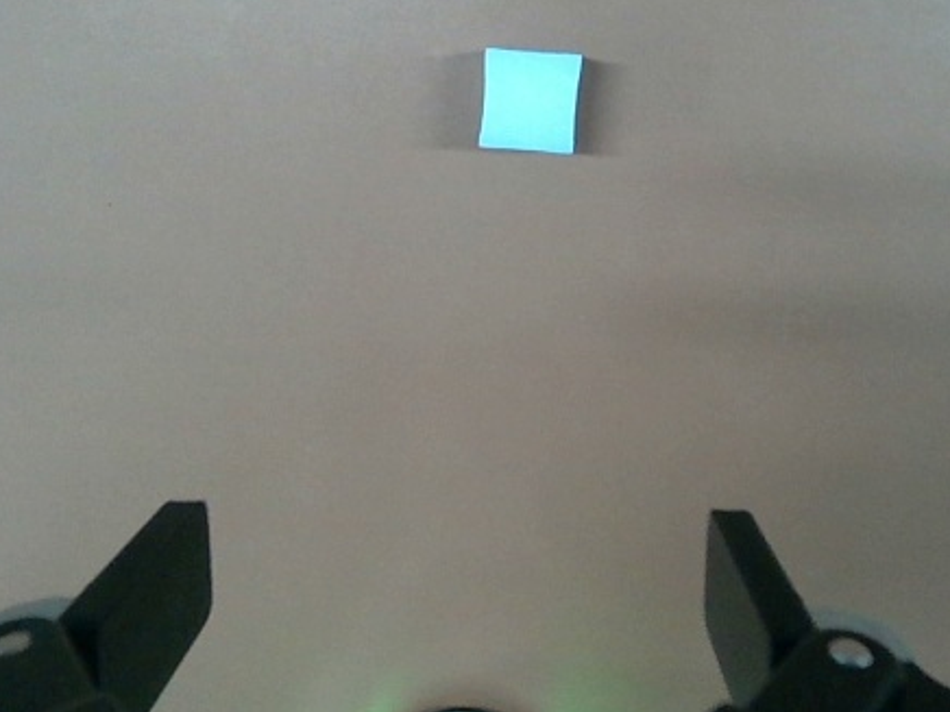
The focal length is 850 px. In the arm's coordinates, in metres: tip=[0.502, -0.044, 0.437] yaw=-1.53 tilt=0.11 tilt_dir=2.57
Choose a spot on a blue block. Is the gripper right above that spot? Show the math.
Blue block: at (532, 86)
Where the gripper would land: (536, 218)
Error right in the picture ≈ 0.001 m
Error up in the picture ≈ 0.092 m
Picture right, in the arm's axes = (cos(yaw), sin(yaw)) = (cos(-1.53), sin(-1.53)) = (0.041, -0.999)
Picture up, in the arm's axes = (-sin(yaw), cos(yaw)) = (0.999, 0.041)
Move = error right × picture right + error up × picture up = 0.001 × (0.041, -0.999) + 0.092 × (0.999, 0.041) = (0.092, 0.003) m
Goal = tip + move = (0.502, -0.044) + (0.092, 0.003) = (0.594, -0.041) m
Distance to move = √(0.092² + 0.003²) = 0.092 m
Lined up (within 0.02 m)? 0.092 ≥ 0.02, so no
